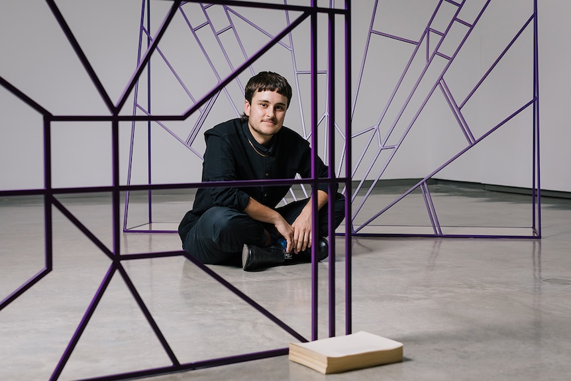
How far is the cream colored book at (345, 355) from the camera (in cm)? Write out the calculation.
Edge pixels: (292, 361), (401, 343)
Actual size ~ 26.4 cm
Size in the image = sqrt((401 - 292)**2 + (361 - 343)**2) = 110 px
Focal length ~ 710 px
Depth = focal length * actual size / size in the image = 710 * 26.4 / 110 = 170.4 cm
